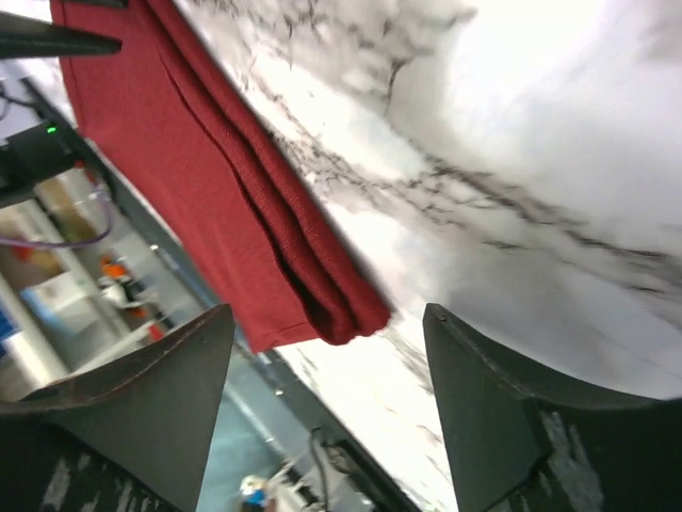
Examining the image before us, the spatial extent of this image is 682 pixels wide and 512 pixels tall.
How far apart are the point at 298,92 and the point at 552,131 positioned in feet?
0.282

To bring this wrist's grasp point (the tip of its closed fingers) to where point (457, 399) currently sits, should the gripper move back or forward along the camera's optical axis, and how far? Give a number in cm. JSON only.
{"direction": "back", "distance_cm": 4.2}

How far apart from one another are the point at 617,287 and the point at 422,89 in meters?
0.067

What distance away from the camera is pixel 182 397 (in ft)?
0.336

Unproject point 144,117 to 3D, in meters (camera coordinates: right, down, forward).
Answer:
(-0.122, -0.085, 0.253)

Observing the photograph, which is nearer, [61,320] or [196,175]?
[196,175]

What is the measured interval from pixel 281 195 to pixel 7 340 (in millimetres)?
2505

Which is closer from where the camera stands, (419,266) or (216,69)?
(419,266)

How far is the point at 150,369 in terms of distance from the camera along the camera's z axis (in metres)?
0.088

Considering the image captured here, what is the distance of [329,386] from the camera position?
0.327 meters

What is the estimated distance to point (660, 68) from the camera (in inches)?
2.70

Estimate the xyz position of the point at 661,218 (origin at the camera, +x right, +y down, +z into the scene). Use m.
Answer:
(0.063, -0.008, 0.081)

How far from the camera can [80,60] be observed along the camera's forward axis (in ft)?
0.892

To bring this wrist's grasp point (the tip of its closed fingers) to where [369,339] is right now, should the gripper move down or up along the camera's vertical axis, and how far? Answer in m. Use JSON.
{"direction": "down", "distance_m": 0.023}

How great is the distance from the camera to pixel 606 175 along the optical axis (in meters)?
0.084

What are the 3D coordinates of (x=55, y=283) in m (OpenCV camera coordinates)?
(-1.494, 0.130, 2.148)

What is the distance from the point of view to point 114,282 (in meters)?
2.192

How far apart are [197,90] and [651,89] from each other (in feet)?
0.528

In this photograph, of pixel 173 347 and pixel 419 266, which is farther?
pixel 419 266

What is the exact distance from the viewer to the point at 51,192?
97.58 inches

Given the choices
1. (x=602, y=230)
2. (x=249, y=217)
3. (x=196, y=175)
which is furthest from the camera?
(x=196, y=175)

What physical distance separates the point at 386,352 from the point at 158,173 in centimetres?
21.0

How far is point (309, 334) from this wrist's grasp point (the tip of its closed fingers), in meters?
0.117

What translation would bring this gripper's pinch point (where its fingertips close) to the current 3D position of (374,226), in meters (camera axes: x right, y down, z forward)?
(0.017, -0.031, 0.006)

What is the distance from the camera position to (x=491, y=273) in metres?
0.125

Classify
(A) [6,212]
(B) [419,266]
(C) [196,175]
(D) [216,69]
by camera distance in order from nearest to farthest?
(B) [419,266] < (D) [216,69] < (C) [196,175] < (A) [6,212]

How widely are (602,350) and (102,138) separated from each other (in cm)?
37.4
